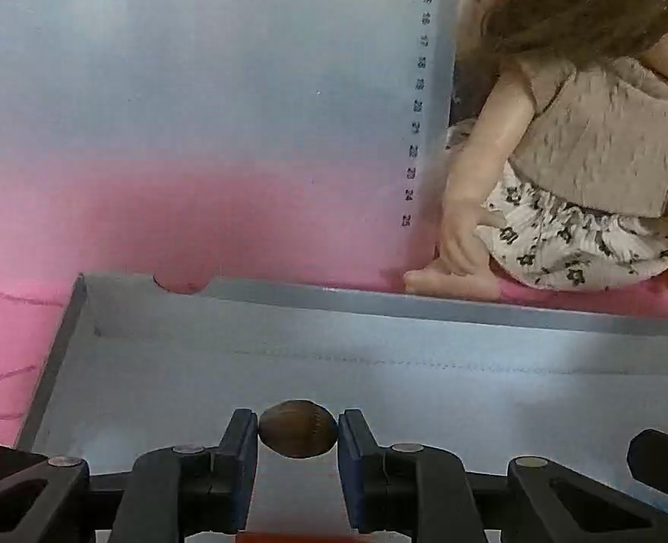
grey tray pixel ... (457, 375)
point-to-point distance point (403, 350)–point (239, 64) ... 13.4 cm
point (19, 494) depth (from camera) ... 7.7 cm
